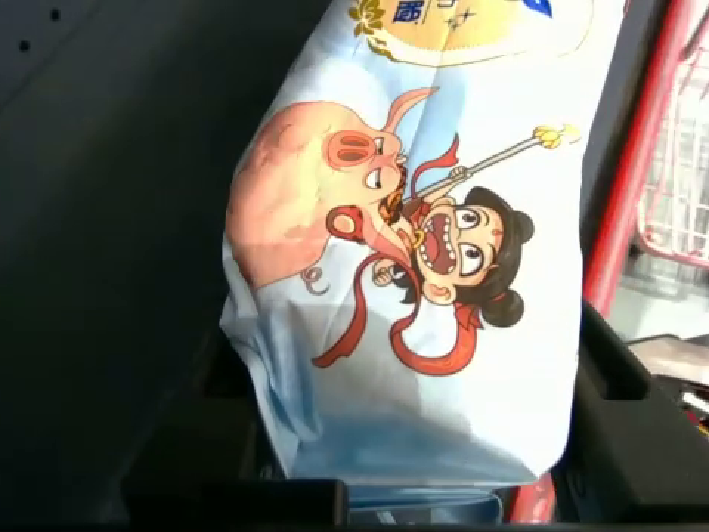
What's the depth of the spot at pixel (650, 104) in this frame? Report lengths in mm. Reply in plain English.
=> Measured from the camera, the spot at pixel (650, 104) is 242 millimeters away.
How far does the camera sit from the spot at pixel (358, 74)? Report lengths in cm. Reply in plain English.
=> Seen from the camera, the spot at pixel (358, 74) lies at a depth of 11.5 centimeters.
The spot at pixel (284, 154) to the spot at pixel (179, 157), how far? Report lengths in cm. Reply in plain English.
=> The 3D distance between the spot at pixel (284, 154) and the spot at pixel (179, 157) comes to 17.2 centimeters.
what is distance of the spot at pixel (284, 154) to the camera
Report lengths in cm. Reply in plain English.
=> Seen from the camera, the spot at pixel (284, 154) lies at a depth of 10.6 centimeters.
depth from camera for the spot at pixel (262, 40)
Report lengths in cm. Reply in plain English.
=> Measured from the camera, the spot at pixel (262, 40) is 28.6 centimeters away.
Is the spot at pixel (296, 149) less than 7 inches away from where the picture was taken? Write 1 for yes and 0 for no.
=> 1
